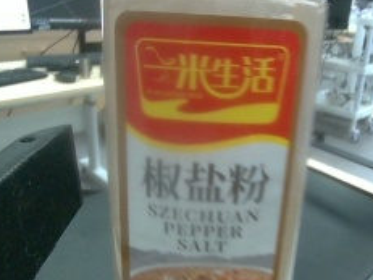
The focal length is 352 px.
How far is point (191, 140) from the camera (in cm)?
10.8
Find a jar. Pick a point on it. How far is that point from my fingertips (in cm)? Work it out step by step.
Where the fingertips would meet: pixel (244, 148), depth ≈ 11.4 cm
Jar: pixel (212, 141), depth ≈ 10.8 cm
Forward = object depth − fingertip depth = 10.8 − 11.4 = -0.6 cm
Right of the fingertips ≈ -1.0 cm
Down from the fingertips ≈ -0.2 cm
Distance = √(forward² + right² + down²) = √((-0.6)² + (-1.0)² + (-0.2)²) = 1.2 cm
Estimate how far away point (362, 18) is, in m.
2.38
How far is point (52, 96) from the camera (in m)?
1.20
